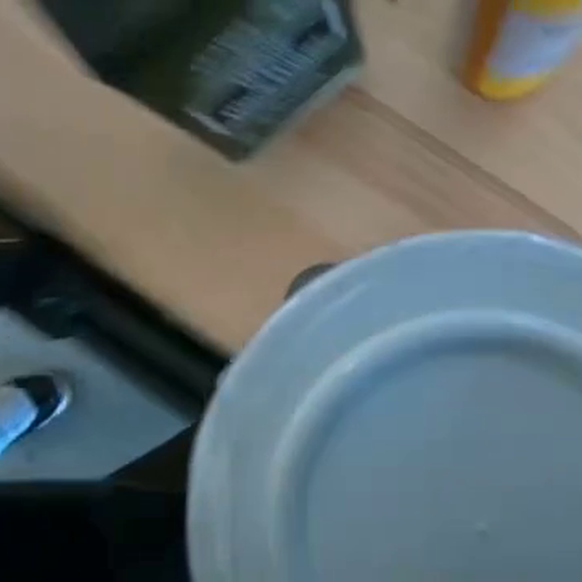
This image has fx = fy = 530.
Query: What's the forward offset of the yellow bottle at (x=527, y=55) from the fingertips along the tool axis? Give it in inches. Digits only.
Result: 2.1
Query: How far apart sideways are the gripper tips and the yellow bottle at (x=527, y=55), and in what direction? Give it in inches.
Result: right by 1.2
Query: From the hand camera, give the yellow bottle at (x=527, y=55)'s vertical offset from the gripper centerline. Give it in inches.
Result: up by 2.5
